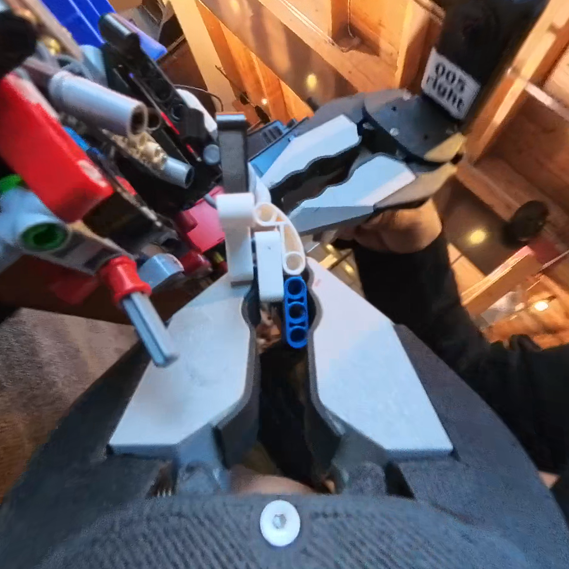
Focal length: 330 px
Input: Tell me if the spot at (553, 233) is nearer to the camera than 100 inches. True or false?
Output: False
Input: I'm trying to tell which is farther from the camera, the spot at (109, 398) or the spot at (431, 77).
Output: The spot at (431, 77)
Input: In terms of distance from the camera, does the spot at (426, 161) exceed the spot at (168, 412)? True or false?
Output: True
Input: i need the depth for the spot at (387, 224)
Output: About 9.8 inches
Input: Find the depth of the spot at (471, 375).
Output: About 14.5 inches
